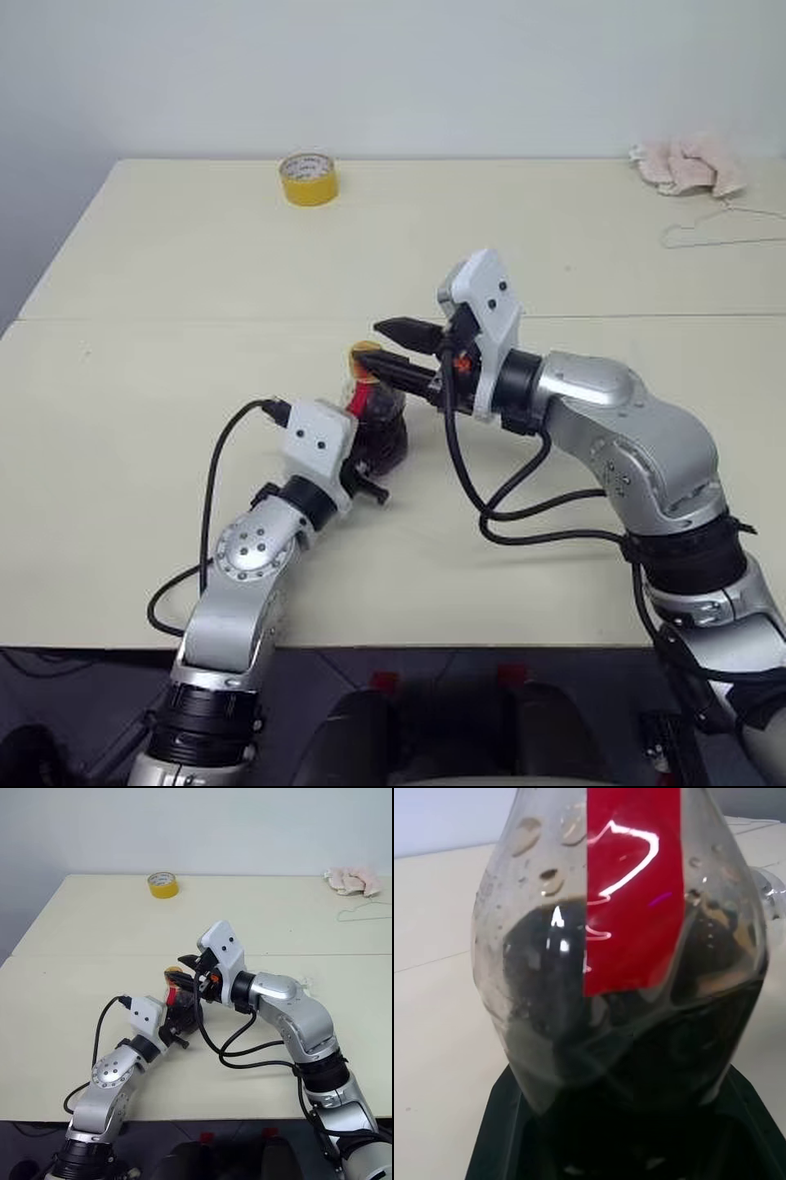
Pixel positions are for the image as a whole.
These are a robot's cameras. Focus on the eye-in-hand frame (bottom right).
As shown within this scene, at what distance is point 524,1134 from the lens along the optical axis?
60 mm

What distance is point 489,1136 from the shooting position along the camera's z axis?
0.061 meters

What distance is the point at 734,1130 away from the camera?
0.211 feet

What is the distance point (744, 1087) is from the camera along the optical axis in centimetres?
7.2

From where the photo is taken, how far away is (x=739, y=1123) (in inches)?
2.52

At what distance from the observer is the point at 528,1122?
60 millimetres

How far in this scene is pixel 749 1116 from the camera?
0.064 meters

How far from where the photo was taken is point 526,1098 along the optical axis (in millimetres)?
62

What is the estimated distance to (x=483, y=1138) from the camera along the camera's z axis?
2.42 inches
